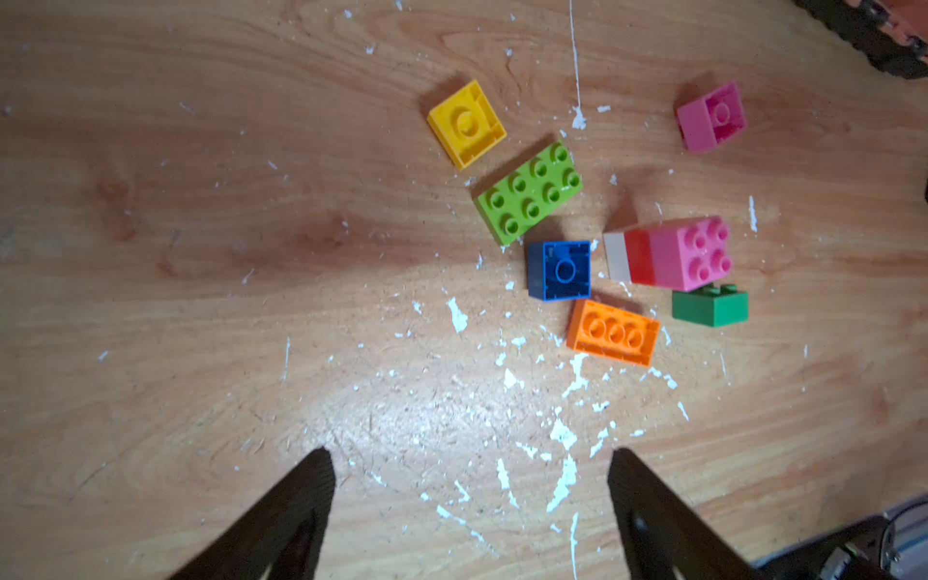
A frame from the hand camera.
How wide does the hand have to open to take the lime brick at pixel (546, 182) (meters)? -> about 0.032 m
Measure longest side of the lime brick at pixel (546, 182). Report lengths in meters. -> about 0.066 m
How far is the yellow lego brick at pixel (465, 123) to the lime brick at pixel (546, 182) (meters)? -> about 0.057 m
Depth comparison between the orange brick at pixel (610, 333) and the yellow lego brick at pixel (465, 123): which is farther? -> the orange brick
